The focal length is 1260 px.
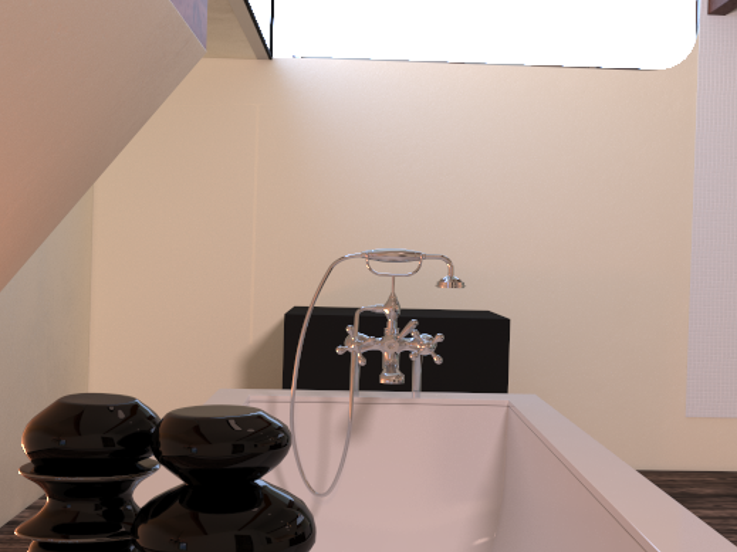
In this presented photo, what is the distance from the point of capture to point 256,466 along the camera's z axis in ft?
3.46

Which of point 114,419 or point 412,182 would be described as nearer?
point 114,419

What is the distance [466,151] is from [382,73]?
21.2 inches

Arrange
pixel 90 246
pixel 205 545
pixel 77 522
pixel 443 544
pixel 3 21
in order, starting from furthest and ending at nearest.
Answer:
pixel 90 246 → pixel 443 544 → pixel 3 21 → pixel 77 522 → pixel 205 545

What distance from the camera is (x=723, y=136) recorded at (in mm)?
5955

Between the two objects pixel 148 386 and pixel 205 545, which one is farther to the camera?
pixel 148 386

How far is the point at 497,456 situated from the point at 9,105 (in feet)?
4.54

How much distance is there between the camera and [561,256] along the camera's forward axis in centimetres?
596

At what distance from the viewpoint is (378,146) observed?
595 cm

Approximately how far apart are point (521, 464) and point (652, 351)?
3.40m

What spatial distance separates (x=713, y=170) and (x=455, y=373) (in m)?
1.94

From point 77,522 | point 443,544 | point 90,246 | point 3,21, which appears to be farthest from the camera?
point 90,246

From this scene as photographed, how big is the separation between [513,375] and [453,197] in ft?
2.92

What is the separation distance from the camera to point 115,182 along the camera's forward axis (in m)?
5.93

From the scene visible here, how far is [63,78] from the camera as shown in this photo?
257 centimetres

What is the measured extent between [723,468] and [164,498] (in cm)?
533

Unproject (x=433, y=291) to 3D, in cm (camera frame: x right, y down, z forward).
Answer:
(31, 7, 595)

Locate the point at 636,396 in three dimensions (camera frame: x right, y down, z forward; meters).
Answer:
(1.29, 0.58, 5.98)

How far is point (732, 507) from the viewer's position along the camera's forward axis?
16.7 feet

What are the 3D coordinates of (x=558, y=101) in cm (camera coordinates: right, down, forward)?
(91, -83, 596)

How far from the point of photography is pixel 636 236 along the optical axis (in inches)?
235

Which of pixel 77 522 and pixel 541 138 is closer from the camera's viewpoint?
pixel 77 522

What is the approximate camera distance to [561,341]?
5964 mm
